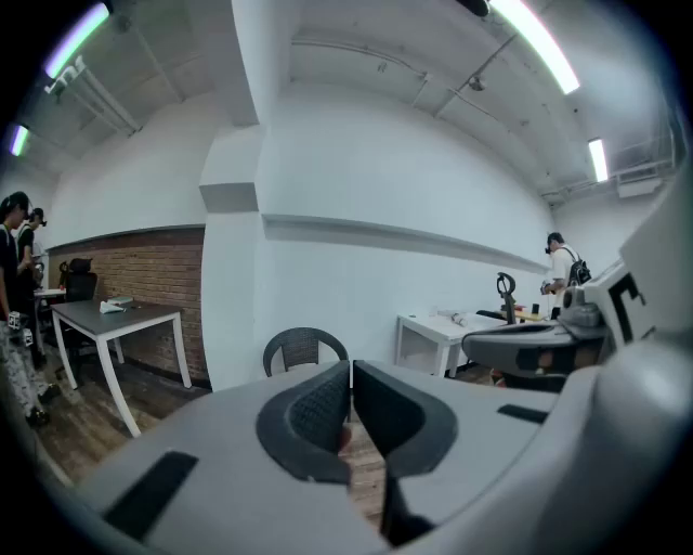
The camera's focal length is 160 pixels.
Q1. Is the chair at (304, 349) more in the foreground than the spot at (485, 220)? Yes or no?
A1. yes

Q2. Depth to the spot at (473, 209), please.
A2. about 1414 millimeters

Q3. What depth would a depth sensor at the camera report for the spot at (399, 160)?
A3. about 1223 millimeters

Q4. What's the range from the camera to the spot at (370, 158)?
A4. about 1168 millimeters

Q5. what depth is the spot at (303, 325) at
A5. about 1216 millimeters

Q6. Judge whether the spot at (321, 155) lies more than 3000 millimeters away from the camera. Yes or no?
A6. no

Q7. depth of the spot at (277, 327)
A7. about 1173 millimeters

